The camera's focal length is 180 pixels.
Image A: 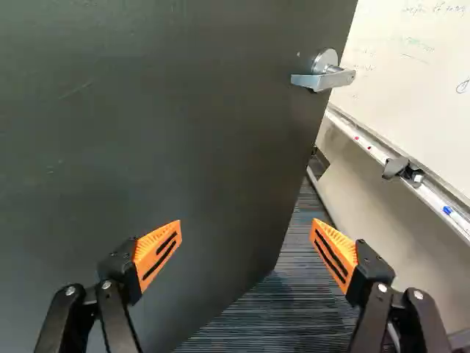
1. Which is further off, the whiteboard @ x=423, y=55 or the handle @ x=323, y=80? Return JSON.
{"result": "whiteboard"}
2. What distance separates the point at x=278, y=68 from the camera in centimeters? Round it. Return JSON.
{"result_cm": 32}
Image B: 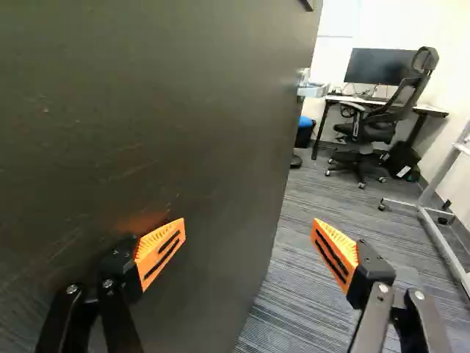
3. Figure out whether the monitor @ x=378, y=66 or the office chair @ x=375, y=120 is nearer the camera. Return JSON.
{"result": "office chair"}
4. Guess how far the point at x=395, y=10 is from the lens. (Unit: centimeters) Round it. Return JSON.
{"result_cm": 189}
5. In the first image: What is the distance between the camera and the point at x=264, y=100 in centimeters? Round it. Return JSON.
{"result_cm": 34}
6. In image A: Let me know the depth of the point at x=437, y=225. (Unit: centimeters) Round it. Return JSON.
{"result_cm": 68}
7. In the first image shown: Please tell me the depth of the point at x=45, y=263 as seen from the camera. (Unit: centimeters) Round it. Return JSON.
{"result_cm": 25}
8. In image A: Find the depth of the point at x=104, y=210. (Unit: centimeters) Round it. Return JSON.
{"result_cm": 27}
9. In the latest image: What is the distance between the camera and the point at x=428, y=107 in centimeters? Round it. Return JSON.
{"result_cm": 190}
